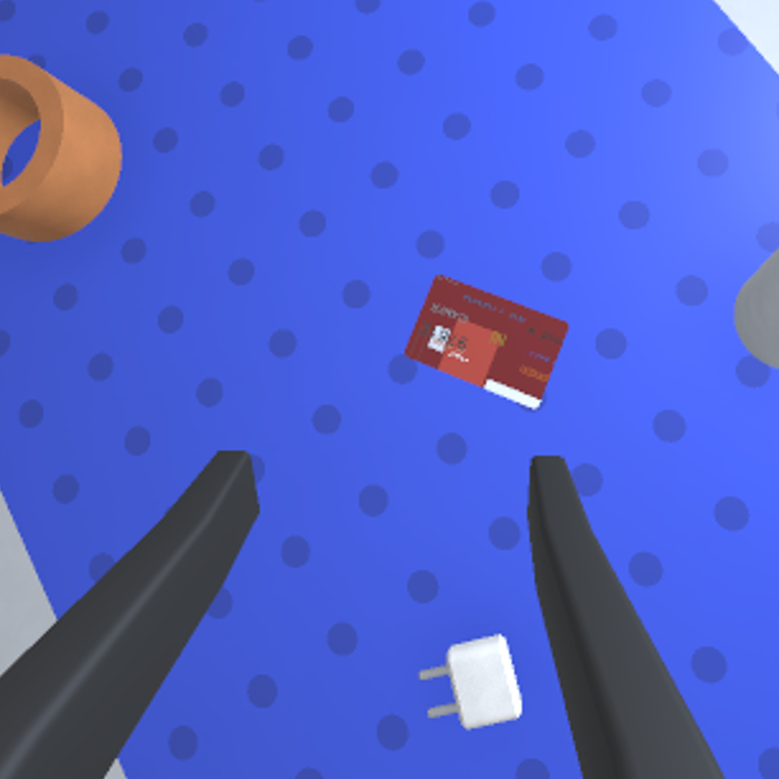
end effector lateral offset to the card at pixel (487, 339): right by 0.026 metres
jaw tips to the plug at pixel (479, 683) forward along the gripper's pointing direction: 0.096 metres
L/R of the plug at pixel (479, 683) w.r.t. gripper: right
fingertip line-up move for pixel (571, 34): right by 0.078 metres / up by 0.108 metres
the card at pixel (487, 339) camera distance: 0.334 metres
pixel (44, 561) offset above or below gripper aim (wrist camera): down by 0.194 metres
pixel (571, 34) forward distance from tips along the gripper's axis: 0.298 metres
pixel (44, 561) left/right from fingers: left by 0.247 metres
